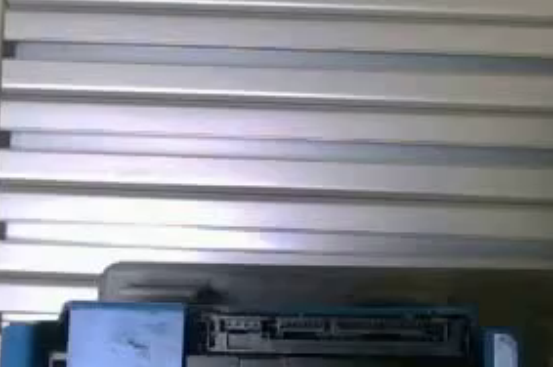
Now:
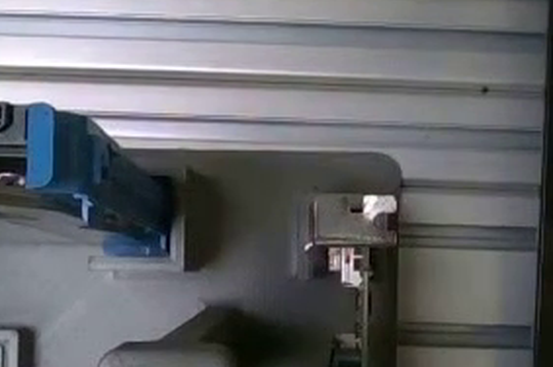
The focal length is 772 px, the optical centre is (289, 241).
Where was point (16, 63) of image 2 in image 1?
[251, 185]
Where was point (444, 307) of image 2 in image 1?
out of view
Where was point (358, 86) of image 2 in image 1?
out of view
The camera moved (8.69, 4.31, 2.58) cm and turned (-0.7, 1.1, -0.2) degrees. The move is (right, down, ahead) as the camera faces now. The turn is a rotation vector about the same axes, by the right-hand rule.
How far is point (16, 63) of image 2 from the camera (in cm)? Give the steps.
In image 1: (251, 185)
Lens distortion: small
Without the rotation = (251, 185) rotated by (0.7, -1.1, 0.2) degrees = (236, 175)
Parallax in x = 236 − 16 = 220 px
Pixels from centre = 236 − 289 = -53 px
Depth = (focal length × move right − pixels from centre × move ahead) ÷ parallax = (772 × 8.69 − (-53) × 2.58) ÷ 220 = (6708.68 − (-136.74)) ÷ 220 = 6845.42 ÷ 220 = 31.1 cm
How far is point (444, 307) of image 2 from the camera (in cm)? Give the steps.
In image 1: out of view, so can't triangulate
Depth by eye ≈ 30.3 cm
